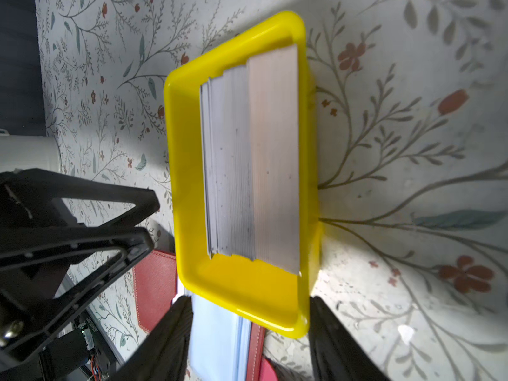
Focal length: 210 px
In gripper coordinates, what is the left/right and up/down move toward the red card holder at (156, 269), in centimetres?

You'd move 9.8 centimetres left and 7.9 centimetres down.

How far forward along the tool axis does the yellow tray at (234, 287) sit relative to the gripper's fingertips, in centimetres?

2.6 centimetres from the fingertips.

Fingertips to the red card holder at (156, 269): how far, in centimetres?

Approximately 15.9 centimetres.

